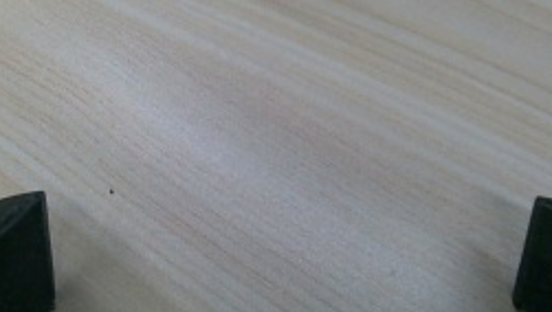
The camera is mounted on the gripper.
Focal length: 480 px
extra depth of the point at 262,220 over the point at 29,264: 34 mm
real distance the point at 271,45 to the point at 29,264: 83 mm
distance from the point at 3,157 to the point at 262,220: 63 mm
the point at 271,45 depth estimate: 129 mm
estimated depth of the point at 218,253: 101 mm
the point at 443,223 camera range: 109 mm
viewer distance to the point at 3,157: 107 mm
